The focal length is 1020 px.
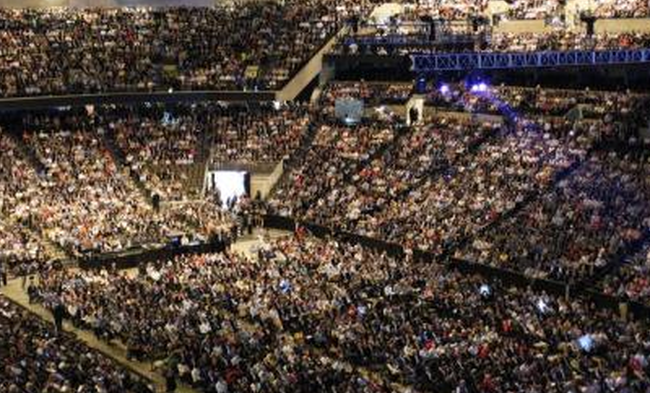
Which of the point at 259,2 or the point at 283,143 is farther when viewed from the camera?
the point at 259,2

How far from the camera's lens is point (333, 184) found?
39545mm

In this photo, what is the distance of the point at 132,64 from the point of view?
48.5 meters

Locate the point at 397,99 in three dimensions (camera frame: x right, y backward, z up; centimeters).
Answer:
(302, -4455, 410)

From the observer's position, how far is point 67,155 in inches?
1637

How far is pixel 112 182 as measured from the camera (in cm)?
4015

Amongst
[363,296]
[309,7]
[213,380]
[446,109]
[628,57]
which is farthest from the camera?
[309,7]

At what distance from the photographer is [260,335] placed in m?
24.5

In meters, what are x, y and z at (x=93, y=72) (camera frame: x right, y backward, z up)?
(-10.67, -46.67, 5.71)

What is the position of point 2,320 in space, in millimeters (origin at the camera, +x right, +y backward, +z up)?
(-6983, -21511, -2684)

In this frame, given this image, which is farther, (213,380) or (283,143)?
(283,143)

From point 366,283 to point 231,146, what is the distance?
17160mm

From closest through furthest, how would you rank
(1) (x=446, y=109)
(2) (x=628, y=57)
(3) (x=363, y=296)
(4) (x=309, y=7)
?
(3) (x=363, y=296), (2) (x=628, y=57), (1) (x=446, y=109), (4) (x=309, y=7)

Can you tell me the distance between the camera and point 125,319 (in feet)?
82.4

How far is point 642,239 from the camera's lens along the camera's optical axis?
29210 millimetres

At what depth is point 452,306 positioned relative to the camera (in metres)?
26.1

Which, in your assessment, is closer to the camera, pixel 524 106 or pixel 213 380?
pixel 213 380

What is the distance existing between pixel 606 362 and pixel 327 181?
1984 cm

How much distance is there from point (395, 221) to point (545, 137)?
6.36 m

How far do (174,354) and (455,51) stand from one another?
914 inches

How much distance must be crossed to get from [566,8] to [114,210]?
20.3 metres

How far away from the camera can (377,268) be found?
1186 inches

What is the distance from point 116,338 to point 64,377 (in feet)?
23.2
